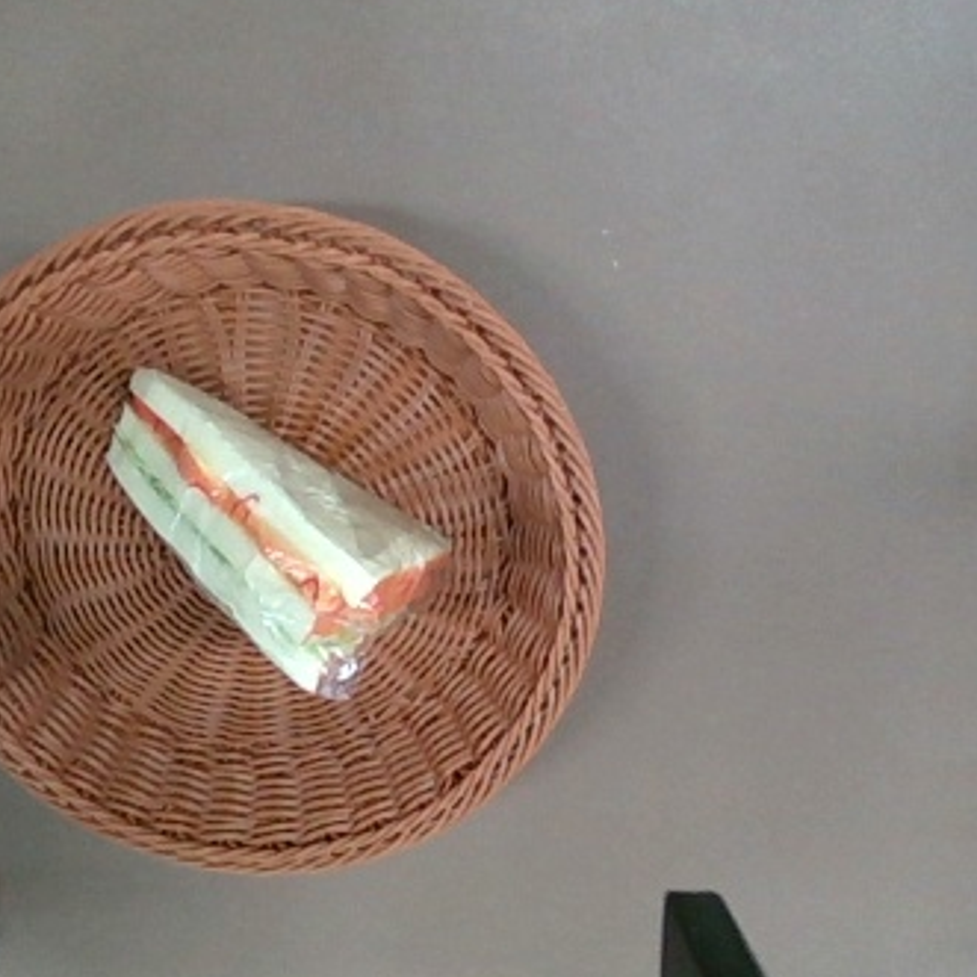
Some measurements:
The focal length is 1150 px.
What does the plastic-wrapped sandwich measure across (millimeters)?
68 mm.

